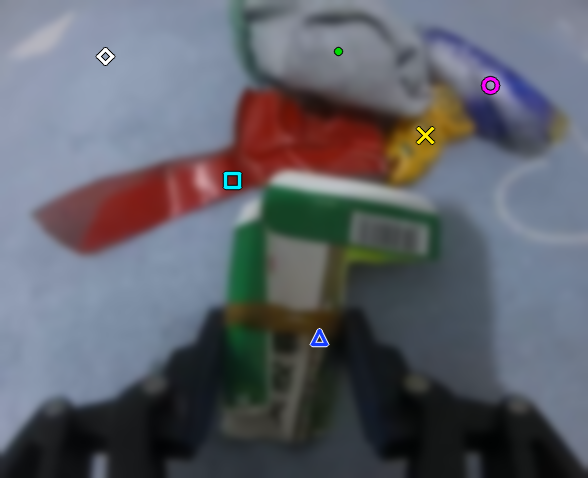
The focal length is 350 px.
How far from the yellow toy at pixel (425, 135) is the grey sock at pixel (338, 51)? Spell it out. two inches
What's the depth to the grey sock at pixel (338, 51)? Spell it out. four inches
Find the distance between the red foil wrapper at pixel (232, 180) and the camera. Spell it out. six inches
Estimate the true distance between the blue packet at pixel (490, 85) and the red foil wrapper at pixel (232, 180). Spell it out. five inches
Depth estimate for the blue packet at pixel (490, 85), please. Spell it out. five inches
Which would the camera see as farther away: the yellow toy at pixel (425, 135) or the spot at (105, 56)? the spot at (105, 56)
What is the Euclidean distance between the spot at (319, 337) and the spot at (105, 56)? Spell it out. nine inches
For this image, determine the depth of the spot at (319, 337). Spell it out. four inches
